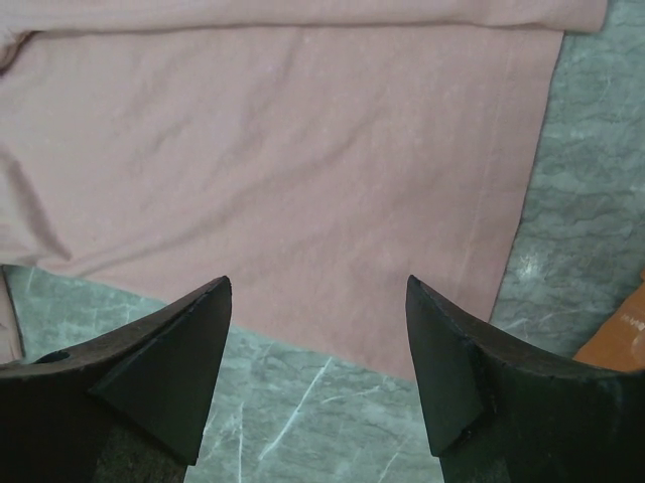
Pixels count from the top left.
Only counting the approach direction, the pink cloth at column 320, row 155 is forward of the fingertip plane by 13 cm.
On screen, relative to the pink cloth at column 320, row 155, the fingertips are lower.
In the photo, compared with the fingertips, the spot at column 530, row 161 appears higher.
